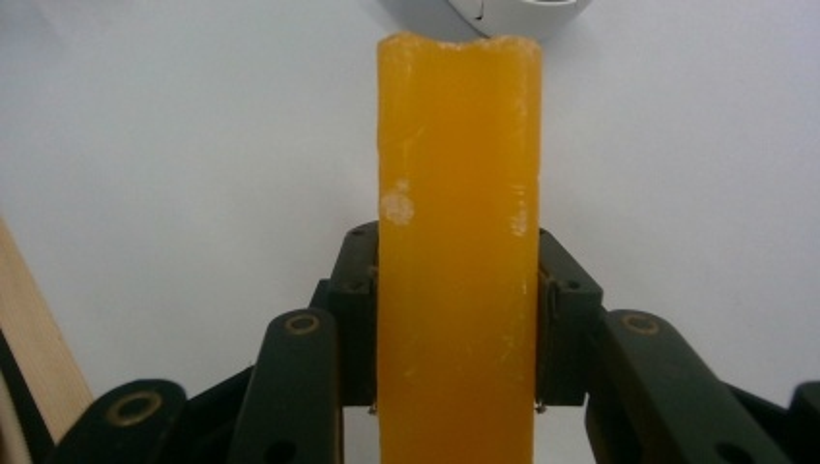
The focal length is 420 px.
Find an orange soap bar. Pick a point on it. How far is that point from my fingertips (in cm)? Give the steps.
Where the fingertips would meet: pixel (442, 256), depth ≈ 11.2 cm
Orange soap bar: pixel (459, 89), depth ≈ 7.8 cm
Ahead = object depth - fingertip depth = 7.8 - 11.2 = -3.4 cm
Right of the fingertips ≈ 0.0 cm
Down from the fingertips ≈ -3.3 cm
Straight-line distance = √(ahead² + right² + down²) = √((-3.4)² + 0.0² + (-3.3)²) = 4.7 cm
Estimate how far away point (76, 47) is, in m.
0.24
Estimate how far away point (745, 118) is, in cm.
23.8
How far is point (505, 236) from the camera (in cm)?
8.0
